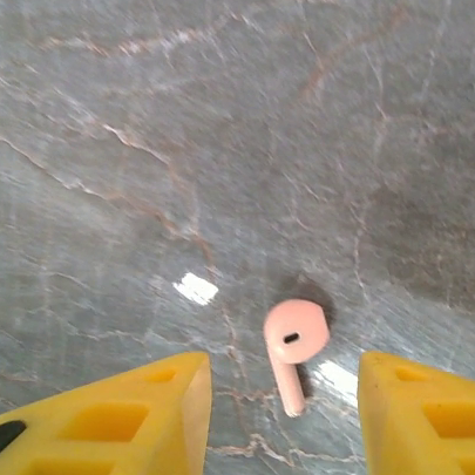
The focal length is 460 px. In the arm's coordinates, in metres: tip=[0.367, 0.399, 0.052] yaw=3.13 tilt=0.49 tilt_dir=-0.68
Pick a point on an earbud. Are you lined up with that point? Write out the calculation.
Earbud: pixel (297, 332)
Going straight down, the gripper lands at: (321, 325)
Offset right in the picture ≈ -0.006 m
Offset up in the picture ≈ -0.002 m
Picture right, in the arm's axes = (cos(yaw), sin(yaw)) = (cos(3.13), sin(3.13)) = (-1.000, 0.012)
Picture up, in the arm's axes = (-sin(yaw), cos(yaw)) = (-0.012, -1.000)
Move = offset right * picture right + offset up * picture up = -0.006 * (-1.000, 0.012) + (-0.002) * (-0.012, -1.000) = (0.006, 0.002) m
New position = tip + move = (0.367, 0.399) + (0.006, 0.002) = (0.373, 0.401) m
Length of the move = sqrt(0.006^2 + 0.002^2) = 0.006 m
Lined up (within 0.02 m)? 0.006 < 0.02, so yes
